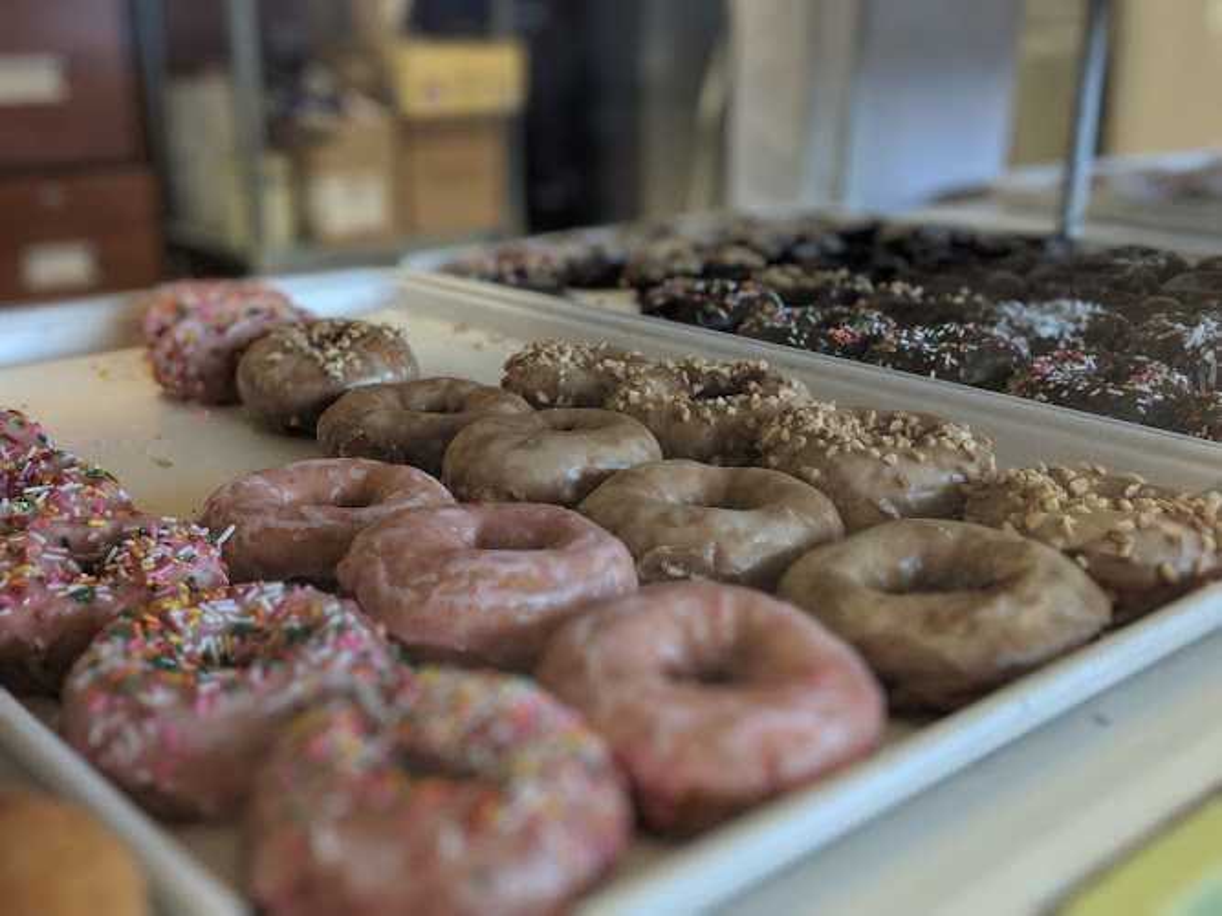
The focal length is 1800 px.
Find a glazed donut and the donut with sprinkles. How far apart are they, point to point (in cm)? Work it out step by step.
Glazed donut: at (715, 697), depth ≈ 48.4 cm
Donut with sprinkles: at (211, 689), depth ≈ 50.0 cm
Gap in the image plane ≈ 13.9 cm
Depth gap = 50.0 - 48.4 = 1.6 cm
Straight-line distance = √(gap in the image plane² + depth gap²) = √(13.9² + 1.6²) = 14.0 cm
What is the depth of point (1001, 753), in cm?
50.8
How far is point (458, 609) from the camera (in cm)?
54.3
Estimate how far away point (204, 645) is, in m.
0.53
